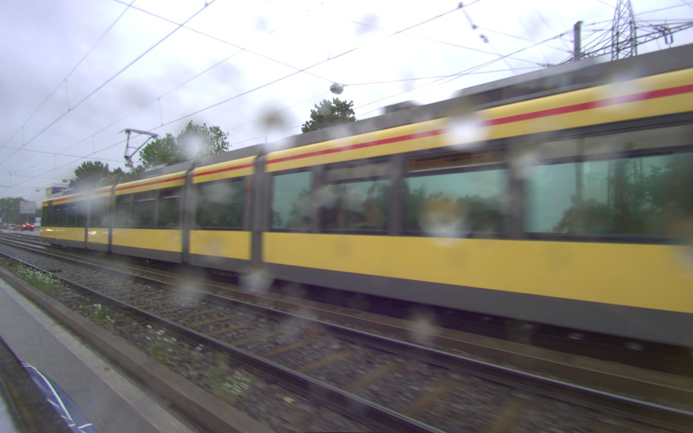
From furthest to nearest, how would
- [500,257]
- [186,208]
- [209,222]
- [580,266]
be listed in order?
[186,208]
[209,222]
[500,257]
[580,266]

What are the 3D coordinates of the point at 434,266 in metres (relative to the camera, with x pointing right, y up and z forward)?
(1.34, -0.72, 5.18)

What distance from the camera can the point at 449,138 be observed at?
517 cm

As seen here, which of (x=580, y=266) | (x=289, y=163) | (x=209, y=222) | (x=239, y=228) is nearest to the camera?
(x=580, y=266)

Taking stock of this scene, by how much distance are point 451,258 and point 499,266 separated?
647 mm

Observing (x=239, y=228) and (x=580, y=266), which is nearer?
(x=580, y=266)

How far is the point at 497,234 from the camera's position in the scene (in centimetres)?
462

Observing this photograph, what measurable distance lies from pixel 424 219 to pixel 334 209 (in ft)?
5.82

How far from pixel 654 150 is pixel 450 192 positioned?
3.19 metres

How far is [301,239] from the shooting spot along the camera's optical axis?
7153 millimetres

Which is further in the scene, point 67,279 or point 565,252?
point 67,279

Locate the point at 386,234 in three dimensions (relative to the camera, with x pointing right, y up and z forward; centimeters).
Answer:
(72, -30, 574)

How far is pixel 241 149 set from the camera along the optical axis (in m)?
9.14

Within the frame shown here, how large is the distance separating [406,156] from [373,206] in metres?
0.97

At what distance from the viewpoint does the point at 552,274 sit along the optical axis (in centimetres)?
420

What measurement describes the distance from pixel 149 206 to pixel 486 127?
11.1 metres

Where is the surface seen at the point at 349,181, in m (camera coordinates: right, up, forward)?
(0.15, 0.58, 6.40)

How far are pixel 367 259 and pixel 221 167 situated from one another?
530cm

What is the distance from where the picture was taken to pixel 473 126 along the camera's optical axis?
16.2 feet

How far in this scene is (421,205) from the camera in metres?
5.41

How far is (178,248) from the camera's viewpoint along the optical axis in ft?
34.5

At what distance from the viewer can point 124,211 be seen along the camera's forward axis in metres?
13.6

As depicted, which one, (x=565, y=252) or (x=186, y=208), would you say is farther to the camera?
(x=186, y=208)
